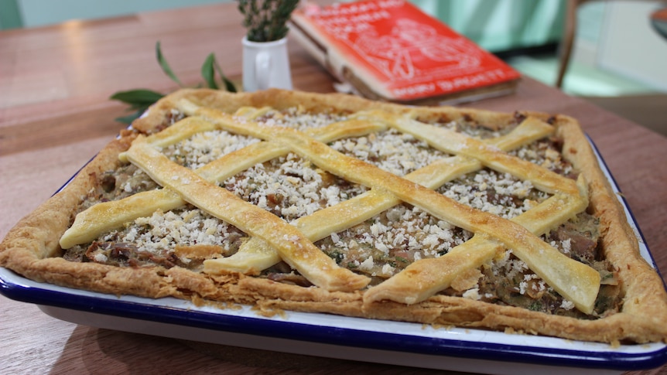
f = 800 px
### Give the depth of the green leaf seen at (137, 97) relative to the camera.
About 0.753 m

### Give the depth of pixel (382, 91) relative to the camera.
About 0.760 m

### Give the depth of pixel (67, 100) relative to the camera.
About 0.810 m

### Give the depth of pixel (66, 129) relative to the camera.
About 0.756 m

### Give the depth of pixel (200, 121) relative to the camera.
About 0.653 m

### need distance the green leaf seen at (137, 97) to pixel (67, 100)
About 0.102 m

